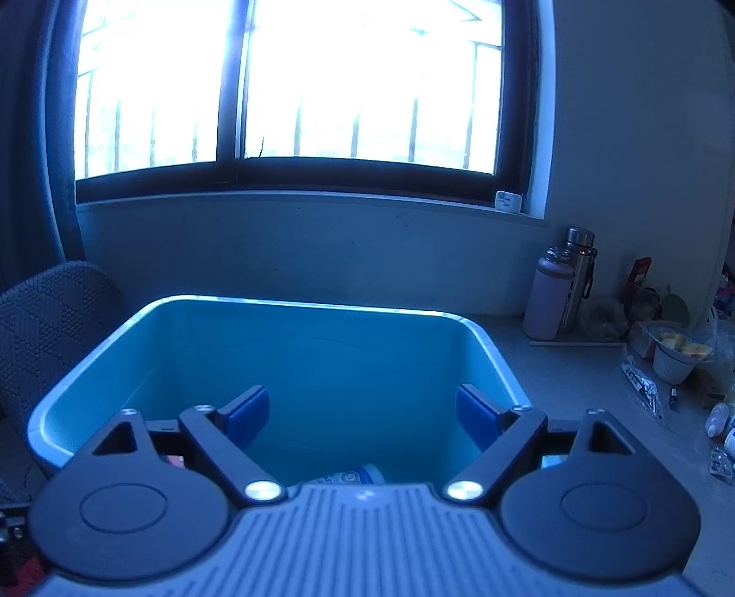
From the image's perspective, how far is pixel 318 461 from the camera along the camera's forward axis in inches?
13.51

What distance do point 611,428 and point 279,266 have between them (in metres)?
0.70

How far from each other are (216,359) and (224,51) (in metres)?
0.76

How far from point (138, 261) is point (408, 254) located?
636 mm

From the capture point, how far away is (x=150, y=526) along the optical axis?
1.48 inches

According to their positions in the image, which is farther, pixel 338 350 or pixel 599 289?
pixel 599 289

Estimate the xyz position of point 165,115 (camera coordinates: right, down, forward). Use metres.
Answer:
(-0.526, -0.483, 0.698)

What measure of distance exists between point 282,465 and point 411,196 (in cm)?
64.1

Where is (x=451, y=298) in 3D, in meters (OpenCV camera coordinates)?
(0.186, 0.000, 0.751)

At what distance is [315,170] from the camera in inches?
30.85

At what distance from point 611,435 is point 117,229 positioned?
0.93 m

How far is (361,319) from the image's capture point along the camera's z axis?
1.040ft

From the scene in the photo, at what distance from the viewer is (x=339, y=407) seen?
33.8 cm

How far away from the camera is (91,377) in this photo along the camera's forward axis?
0.19m

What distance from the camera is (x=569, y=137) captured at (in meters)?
0.61

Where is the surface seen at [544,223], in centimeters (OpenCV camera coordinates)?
(39.2, -17.0, 68.4)

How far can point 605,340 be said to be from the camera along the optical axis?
65.2 cm

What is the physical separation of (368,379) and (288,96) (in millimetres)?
716

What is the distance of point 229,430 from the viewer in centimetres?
9.5

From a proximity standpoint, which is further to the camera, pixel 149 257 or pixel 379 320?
pixel 149 257

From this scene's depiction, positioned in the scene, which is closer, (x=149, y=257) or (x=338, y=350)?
(x=338, y=350)
